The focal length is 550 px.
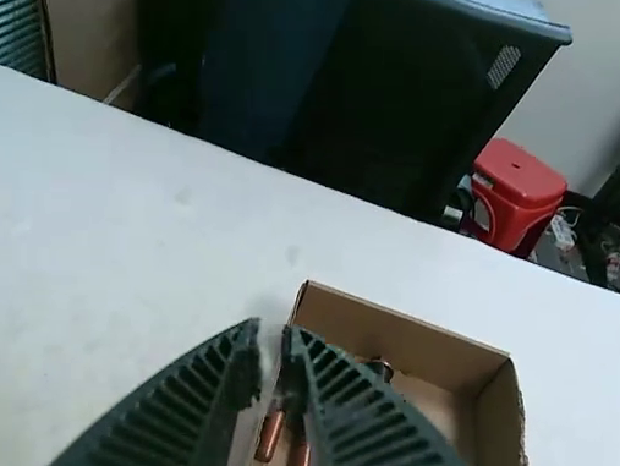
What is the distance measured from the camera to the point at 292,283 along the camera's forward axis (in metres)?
0.462

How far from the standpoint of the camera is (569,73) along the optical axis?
2.169 m

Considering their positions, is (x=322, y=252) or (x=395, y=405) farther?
(x=322, y=252)

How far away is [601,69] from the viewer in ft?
7.058

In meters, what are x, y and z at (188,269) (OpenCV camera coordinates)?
(-0.097, 0.029, 0.437)

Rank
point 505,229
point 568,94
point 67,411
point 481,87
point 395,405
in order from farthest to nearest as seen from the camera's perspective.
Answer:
point 568,94 > point 505,229 > point 481,87 > point 67,411 > point 395,405

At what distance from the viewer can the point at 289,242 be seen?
50.2cm

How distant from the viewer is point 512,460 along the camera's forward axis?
0.346m

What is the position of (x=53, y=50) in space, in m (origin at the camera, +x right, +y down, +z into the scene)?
(-0.627, -0.445, 1.350)

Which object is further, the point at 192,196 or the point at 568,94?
the point at 568,94

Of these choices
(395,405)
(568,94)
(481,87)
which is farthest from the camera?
(568,94)

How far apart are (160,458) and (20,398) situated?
0.277m

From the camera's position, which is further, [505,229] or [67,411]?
[505,229]

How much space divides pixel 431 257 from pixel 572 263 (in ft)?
6.780

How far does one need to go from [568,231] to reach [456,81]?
2.102 metres

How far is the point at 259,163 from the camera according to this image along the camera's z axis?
59.2 centimetres

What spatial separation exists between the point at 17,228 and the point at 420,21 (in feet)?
1.497

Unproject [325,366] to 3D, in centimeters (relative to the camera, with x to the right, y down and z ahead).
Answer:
(0.3, 2.9, 11.8)

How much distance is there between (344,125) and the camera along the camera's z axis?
0.776 m

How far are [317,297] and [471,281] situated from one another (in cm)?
21.3

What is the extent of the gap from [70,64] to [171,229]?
120.8 centimetres

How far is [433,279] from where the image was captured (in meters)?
0.523

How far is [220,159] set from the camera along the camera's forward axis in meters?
0.575
